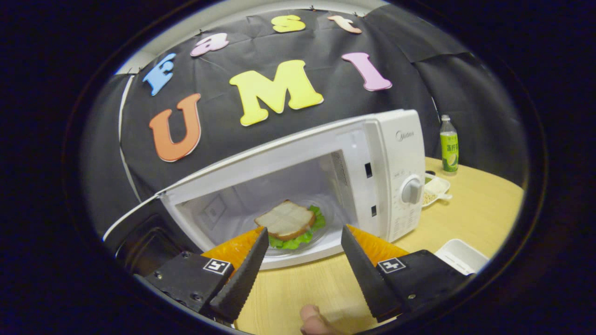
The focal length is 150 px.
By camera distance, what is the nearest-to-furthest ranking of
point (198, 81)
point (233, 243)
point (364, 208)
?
1. point (233, 243)
2. point (364, 208)
3. point (198, 81)

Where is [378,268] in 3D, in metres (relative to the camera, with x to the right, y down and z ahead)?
(0.046, 0.066, 0.060)

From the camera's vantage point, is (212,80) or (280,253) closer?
(280,253)

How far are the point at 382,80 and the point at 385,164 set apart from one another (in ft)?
2.147

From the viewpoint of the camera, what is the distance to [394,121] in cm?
14.9

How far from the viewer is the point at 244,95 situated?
478mm

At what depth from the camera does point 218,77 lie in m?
0.435

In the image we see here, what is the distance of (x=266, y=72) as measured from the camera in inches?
18.52

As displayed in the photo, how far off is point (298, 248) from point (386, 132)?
0.273m

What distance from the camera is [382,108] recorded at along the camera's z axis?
54.1 centimetres

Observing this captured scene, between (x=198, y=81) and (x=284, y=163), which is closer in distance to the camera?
(x=284, y=163)

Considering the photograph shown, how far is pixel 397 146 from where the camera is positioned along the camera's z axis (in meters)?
0.161

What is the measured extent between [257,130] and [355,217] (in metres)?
0.460

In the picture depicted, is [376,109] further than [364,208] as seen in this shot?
Yes

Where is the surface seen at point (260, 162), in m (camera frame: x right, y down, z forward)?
(-0.045, -0.011, 0.165)

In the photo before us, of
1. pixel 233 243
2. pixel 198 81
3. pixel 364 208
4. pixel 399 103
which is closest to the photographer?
pixel 233 243

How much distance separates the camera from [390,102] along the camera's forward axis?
537 mm

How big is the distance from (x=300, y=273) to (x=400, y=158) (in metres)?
0.295

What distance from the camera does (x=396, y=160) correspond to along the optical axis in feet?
0.549

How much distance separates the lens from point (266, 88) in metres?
0.487

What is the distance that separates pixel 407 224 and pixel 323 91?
0.574 meters

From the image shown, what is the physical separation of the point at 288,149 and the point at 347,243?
0.126m

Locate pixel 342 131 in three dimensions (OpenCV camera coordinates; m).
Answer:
(0.050, -0.052, 0.166)
